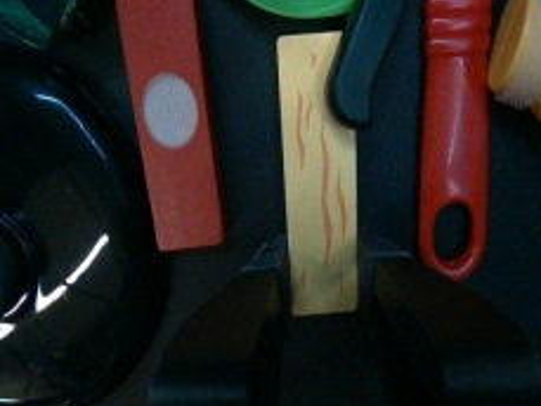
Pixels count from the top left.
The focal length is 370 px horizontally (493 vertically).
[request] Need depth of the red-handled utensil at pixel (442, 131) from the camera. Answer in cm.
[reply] The camera is 12.3 cm from the red-handled utensil at pixel (442, 131).
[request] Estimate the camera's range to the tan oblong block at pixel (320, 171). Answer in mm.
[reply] Its depth is about 124 mm.
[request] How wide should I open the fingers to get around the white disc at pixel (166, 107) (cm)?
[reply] I'd put it at 1.8 cm.
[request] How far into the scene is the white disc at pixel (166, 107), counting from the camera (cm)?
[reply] The white disc at pixel (166, 107) sits about 12.1 cm away.
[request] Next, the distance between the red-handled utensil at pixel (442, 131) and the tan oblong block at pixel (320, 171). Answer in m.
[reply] Estimated: 0.042 m.
